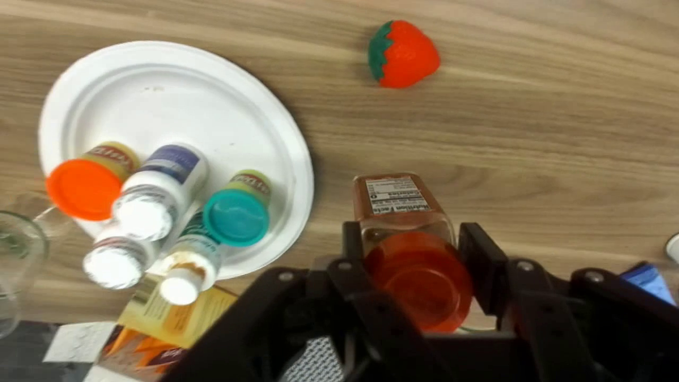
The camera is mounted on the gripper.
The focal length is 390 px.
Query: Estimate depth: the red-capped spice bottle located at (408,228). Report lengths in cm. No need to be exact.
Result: Around 17 centimeters.
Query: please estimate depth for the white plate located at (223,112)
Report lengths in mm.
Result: Around 316 millimeters.
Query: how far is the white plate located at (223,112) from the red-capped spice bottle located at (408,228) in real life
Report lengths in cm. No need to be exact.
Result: Around 21 centimeters.
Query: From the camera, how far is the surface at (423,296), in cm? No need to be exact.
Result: Around 15 centimeters.
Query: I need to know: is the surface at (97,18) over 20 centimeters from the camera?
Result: Yep.
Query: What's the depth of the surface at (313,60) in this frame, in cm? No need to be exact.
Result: Around 30 centimeters.
